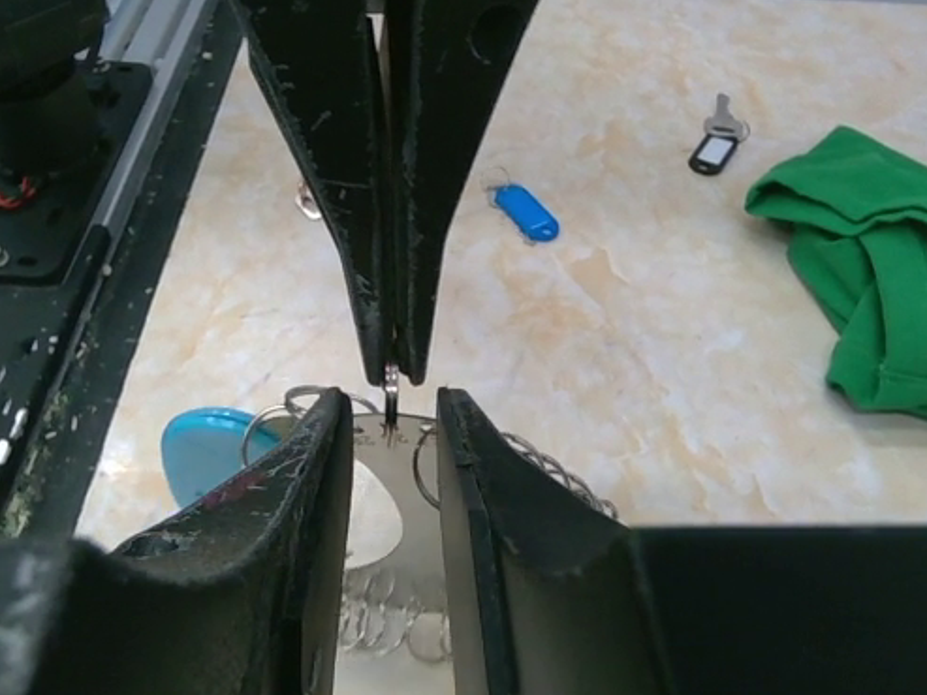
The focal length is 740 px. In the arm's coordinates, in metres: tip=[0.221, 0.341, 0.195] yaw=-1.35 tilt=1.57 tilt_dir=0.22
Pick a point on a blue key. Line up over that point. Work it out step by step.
Blue key: at (519, 205)
Where the gripper would land: (377, 653)
Gap right in the image ≈ 0.075 m
Gap up in the image ≈ 0.250 m
Image right, in the arm's axes = (cos(yaw), sin(yaw)) = (cos(-1.35), sin(-1.35)) = (0.219, -0.976)
Image up, in the arm's axes = (-sin(yaw), cos(yaw)) = (0.976, 0.219)
Move = gap right × image right + gap up × image up = 0.075 × (0.219, -0.976) + 0.250 × (0.976, 0.219) = (0.260, -0.018) m
Goal = tip + move = (0.221, 0.341) + (0.260, -0.018) = (0.481, 0.323) m
Length of the move = √(0.260² + (-0.018)²) = 0.261 m
Lined up already (within 0.02 m)? 0.261 ≥ 0.02, so no
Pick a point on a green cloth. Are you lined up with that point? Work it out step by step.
Green cloth: at (903, 252)
Where the gripper would land: (377, 653)
Gap right in the image ≈ 0.253 m
Gap up in the image ≈ 0.173 m
Image right, in the arm's axes = (cos(yaw), sin(yaw)) = (cos(-1.35), sin(-1.35)) = (0.219, -0.976)
Image up, in the arm's axes = (-sin(yaw), cos(yaw)) = (0.976, 0.219)
Move = gap right × image right + gap up × image up = 0.253 × (0.219, -0.976) + 0.173 × (0.976, 0.219) = (0.224, -0.209) m
Goal = tip + move = (0.221, 0.341) + (0.224, -0.209) = (0.445, 0.132) m
Length of the move = √(0.224² + (-0.209)²) = 0.306 m
Lined up (within 0.02 m)? 0.306 ≥ 0.02, so no
